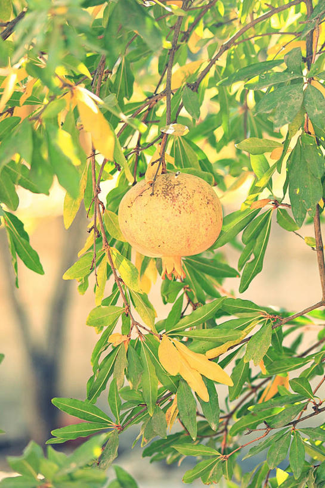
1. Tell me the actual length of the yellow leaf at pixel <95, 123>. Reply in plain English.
I'd put the yellow leaf at pixel <95, 123> at 5 cm.
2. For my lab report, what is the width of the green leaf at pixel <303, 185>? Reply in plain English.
Around 3 cm, I'd say.
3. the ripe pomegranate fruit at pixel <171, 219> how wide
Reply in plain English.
It's about 8 cm across.
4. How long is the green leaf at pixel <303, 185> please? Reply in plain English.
Probably 7 cm.
